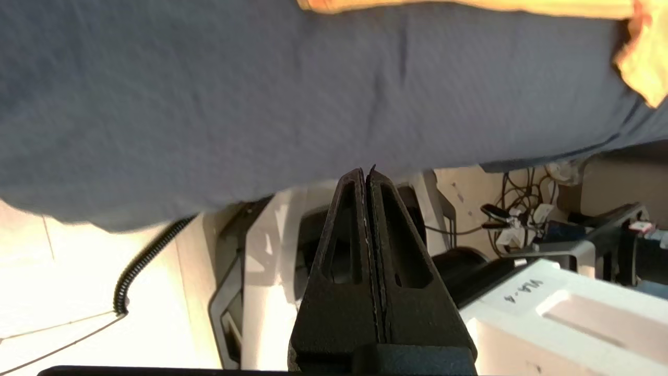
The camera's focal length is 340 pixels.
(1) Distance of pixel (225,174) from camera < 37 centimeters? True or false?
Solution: true
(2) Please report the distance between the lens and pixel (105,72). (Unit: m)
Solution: 0.140 meters
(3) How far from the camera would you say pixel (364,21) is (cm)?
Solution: 18.3 centimeters
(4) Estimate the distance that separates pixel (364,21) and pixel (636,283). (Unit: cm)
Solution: 62.6 centimeters
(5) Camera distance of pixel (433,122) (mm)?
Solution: 253 millimeters
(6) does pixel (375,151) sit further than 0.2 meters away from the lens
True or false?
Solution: true
